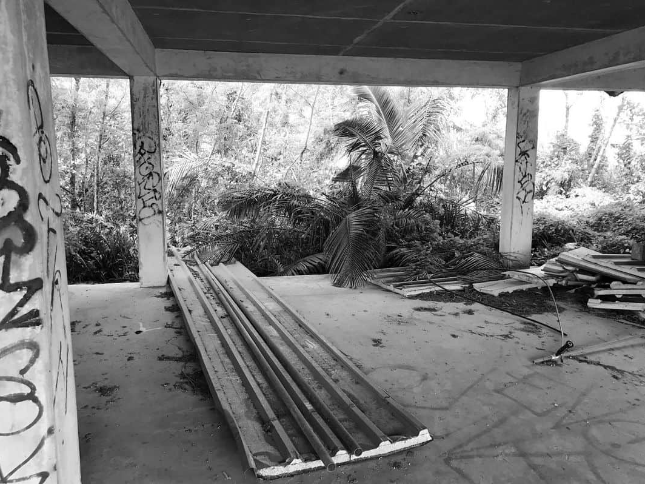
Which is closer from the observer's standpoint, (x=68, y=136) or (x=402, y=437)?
(x=402, y=437)

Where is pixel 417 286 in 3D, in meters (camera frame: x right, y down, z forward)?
(1.47, 0.69, 7.62)

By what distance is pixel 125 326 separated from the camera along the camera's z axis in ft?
19.2

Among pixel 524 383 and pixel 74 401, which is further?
pixel 524 383

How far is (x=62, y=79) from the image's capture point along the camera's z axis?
12624mm

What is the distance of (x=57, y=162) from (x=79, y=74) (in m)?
5.91

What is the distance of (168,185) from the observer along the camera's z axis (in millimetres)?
11515

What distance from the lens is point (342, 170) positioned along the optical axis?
1027 cm

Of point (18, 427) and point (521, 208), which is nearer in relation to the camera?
point (18, 427)

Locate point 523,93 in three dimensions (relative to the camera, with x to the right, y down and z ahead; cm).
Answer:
(341, -252, 839)

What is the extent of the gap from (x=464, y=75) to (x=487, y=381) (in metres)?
5.58

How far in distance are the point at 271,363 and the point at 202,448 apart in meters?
1.23

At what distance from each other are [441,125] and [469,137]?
7371 mm

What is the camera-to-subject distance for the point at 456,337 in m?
5.54

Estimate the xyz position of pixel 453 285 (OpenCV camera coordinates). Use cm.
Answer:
(205, 68, 771)

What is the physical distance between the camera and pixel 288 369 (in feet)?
14.4

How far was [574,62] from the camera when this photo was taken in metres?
7.19

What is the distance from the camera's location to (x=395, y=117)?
36.0ft

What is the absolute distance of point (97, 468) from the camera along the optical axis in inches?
120

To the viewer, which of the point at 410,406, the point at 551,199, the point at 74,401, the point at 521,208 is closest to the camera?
the point at 74,401

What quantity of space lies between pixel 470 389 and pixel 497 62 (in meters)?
6.06

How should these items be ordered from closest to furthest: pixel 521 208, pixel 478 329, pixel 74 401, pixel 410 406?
pixel 74 401 → pixel 410 406 → pixel 478 329 → pixel 521 208

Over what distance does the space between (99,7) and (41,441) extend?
354cm
